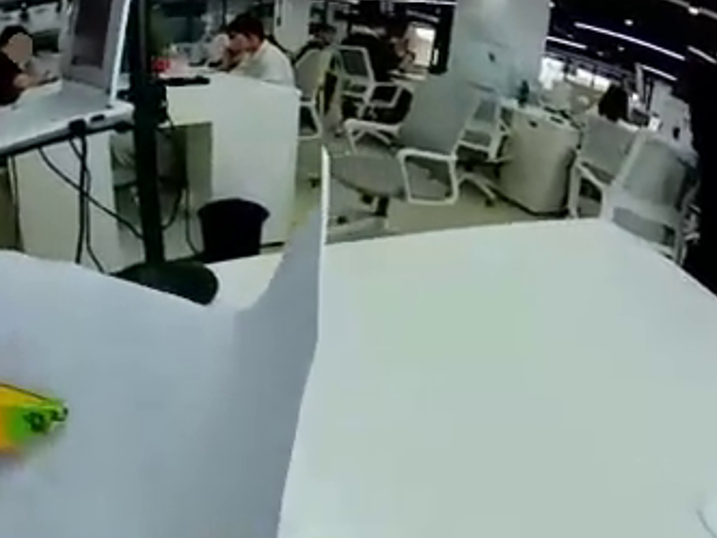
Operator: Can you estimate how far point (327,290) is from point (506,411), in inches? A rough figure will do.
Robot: 8
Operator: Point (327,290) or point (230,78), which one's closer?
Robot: point (327,290)
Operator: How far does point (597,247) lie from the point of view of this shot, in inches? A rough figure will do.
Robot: 28
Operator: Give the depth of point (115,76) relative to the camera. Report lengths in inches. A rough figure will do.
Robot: 16
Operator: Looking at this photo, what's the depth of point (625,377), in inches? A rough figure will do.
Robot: 15
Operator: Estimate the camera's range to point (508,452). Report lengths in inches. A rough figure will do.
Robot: 11
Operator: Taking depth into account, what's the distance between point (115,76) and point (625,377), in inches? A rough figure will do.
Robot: 24
